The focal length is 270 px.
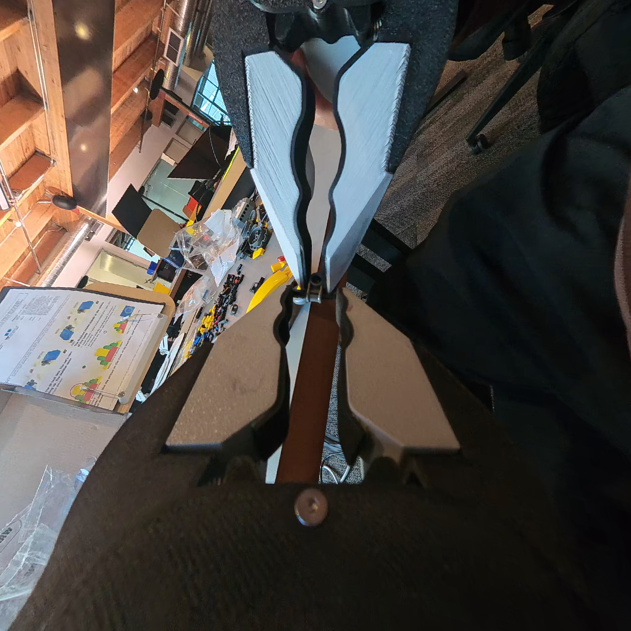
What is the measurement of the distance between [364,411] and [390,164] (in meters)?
0.096

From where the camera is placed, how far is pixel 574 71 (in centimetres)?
44.8

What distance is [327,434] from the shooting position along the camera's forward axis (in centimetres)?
101.7

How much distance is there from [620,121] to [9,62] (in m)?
6.176

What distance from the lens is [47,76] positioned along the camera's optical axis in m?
3.718

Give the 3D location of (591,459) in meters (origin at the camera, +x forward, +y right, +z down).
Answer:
(0.216, 0.216, 0.113)

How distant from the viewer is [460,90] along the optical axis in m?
1.344

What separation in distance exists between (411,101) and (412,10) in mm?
26

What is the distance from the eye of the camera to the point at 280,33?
10.5cm

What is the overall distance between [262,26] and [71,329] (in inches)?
30.38

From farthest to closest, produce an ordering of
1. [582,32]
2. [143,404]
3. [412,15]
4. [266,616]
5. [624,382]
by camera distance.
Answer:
[582,32] > [624,382] > [412,15] > [143,404] > [266,616]

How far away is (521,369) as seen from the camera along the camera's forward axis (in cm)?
22.2

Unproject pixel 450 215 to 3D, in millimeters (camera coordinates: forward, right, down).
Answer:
(258, 125, -93)

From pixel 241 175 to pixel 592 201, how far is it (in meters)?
0.765

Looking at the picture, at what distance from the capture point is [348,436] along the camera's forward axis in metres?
0.074

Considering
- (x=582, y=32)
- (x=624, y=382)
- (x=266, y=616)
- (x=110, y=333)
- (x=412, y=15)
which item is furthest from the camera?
(x=110, y=333)

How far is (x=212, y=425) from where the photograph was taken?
0.222 ft

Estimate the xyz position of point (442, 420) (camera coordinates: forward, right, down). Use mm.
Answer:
(70, 32, 27)

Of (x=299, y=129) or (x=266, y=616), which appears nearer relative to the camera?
(x=266, y=616)

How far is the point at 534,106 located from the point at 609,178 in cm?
118.3

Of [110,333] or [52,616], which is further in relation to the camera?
[110,333]

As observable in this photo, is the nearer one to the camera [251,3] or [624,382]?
[251,3]

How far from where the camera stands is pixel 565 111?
49.5cm
